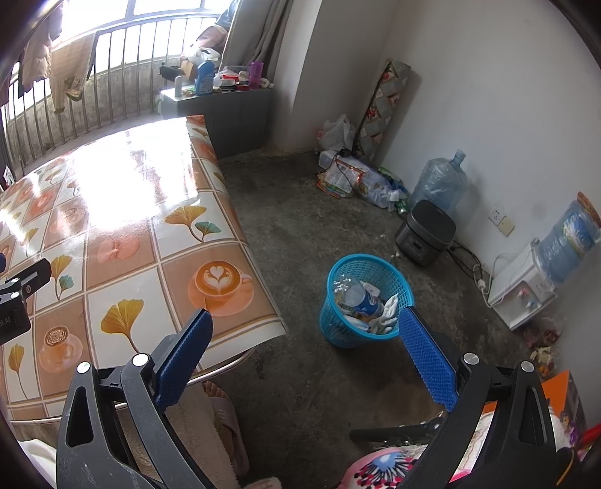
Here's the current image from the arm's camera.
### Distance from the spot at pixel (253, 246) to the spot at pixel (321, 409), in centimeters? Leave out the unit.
61.8

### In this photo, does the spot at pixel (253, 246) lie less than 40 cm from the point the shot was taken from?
no

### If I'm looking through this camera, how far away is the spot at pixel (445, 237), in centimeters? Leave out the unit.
87.9

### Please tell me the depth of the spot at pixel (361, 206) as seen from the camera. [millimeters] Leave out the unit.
1206

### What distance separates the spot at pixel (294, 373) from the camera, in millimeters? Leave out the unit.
609

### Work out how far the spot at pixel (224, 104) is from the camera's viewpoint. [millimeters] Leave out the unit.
979

